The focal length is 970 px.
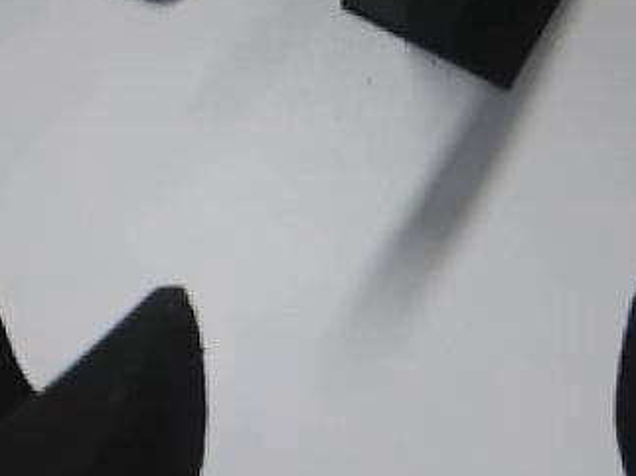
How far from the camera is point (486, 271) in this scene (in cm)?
34.5

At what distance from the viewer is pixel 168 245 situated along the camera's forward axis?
0.350m

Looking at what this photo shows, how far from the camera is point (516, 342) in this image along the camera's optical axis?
336mm

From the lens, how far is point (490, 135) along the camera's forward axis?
36.5cm

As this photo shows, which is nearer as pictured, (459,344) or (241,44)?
(459,344)

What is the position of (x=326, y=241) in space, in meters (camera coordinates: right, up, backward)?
(0.003, -0.001, -0.350)

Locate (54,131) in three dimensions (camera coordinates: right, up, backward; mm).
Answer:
(-95, 39, -366)

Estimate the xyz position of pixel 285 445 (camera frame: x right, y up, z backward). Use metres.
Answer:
(-0.010, -0.067, -0.325)

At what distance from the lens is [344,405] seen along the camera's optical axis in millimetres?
329

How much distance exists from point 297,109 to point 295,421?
0.117 metres

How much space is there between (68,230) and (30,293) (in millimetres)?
25

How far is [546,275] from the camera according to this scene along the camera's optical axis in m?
0.344

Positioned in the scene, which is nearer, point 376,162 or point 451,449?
point 451,449

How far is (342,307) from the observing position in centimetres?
34.1

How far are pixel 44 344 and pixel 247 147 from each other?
0.097 meters

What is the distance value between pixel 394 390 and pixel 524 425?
45 mm

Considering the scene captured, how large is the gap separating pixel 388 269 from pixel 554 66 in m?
0.109

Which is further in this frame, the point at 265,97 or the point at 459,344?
the point at 265,97

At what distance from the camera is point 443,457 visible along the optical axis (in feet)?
1.059

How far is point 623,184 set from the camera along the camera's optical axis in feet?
1.170

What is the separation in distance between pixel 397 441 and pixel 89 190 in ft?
0.460
